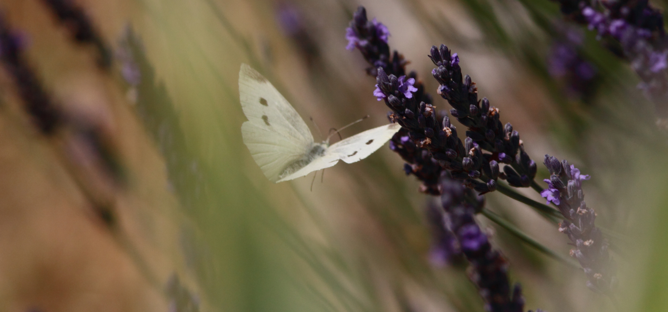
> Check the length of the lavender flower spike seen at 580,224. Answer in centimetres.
I'd say 3.4 centimetres.
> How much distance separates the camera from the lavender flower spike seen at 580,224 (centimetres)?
The camera is 11.7 centimetres from the lavender flower spike seen at 580,224.
